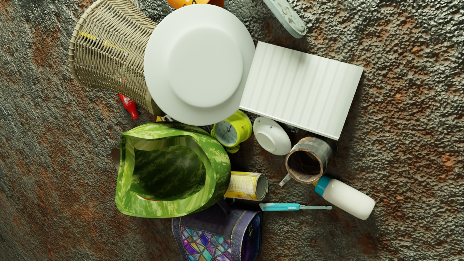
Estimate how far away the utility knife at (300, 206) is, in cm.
79.4
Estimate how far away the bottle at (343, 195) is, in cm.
70.2
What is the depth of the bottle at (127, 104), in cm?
94.2
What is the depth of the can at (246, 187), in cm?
81.6
